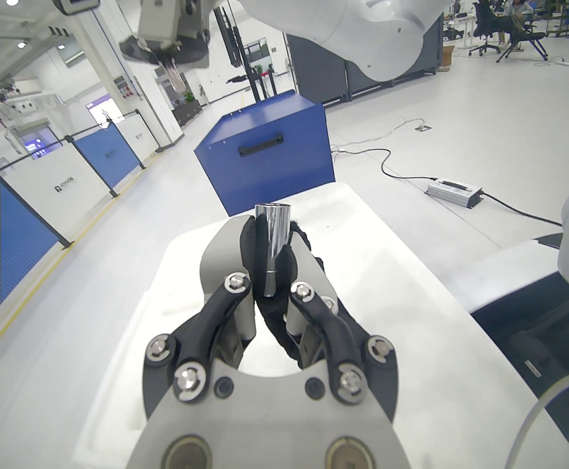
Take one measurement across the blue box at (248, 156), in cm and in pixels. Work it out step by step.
Actual size ≈ 39.8 cm
Endpoints: (205, 171), (327, 130)
Apparent size = √((327 - 205)² + (171 - 130)²) = 129 px
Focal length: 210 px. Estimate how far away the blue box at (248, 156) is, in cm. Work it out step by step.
Depth = focal length · actual size / apparent size = 210 · 39.8 / 129 = 64.8 cm
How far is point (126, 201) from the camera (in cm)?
345.6
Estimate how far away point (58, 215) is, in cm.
278.9
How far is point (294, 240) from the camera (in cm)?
12.2
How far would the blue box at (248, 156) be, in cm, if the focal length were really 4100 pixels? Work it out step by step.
Depth = focal length · actual size / apparent size = 4100 · 39.8 / 129 = 1265.0 cm
